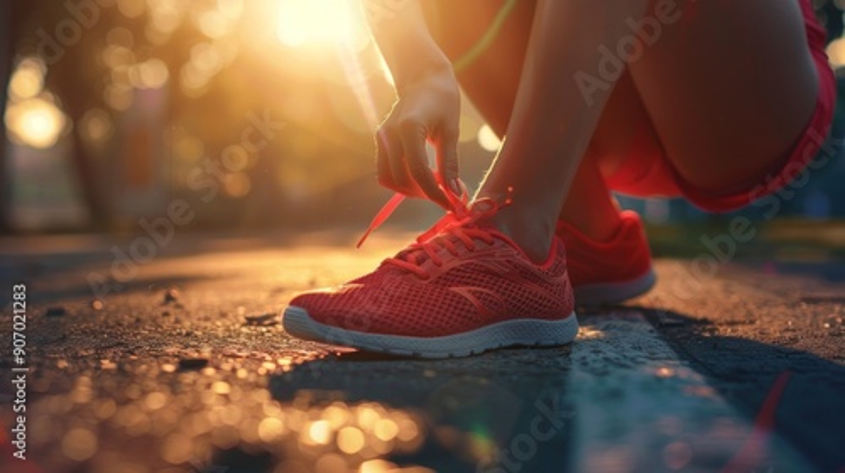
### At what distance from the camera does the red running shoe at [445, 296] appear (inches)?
51.2

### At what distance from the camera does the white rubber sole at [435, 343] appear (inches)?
49.8

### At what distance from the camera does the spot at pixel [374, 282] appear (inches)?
51.5

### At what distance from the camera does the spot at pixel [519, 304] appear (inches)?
52.4

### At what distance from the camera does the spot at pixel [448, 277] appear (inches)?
51.9

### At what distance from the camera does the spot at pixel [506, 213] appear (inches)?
53.9

